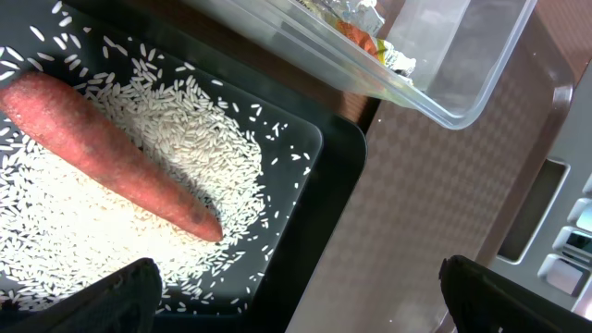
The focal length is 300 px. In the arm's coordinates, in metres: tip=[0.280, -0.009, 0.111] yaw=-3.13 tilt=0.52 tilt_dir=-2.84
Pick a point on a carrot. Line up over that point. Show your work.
Carrot: at (60, 119)
Spot straight below the gripper: (208, 169)
Gap right in the image ≈ -0.067 m
Gap up in the image ≈ 0.040 m
Image right, in the arm's axes = (cos(yaw), sin(yaw)) = (cos(-3.13), sin(-3.13)) = (-1.000, -0.012)
Image up, in the arm's axes = (-sin(yaw), cos(yaw)) = (0.012, -1.000)
Move = gap right · image right + gap up · image up = -0.067 · (-1.000, -0.012) + 0.040 · (0.012, -1.000) = (0.067, -0.039) m
Goal = tip + move = (0.280, -0.009) + (0.067, -0.039) = (0.347, -0.048) m
Distance to move = √(0.067² + (-0.039)²) = 0.078 m
Lined up to begin with (within 0.02 m)? 0.078 ≥ 0.02, so no
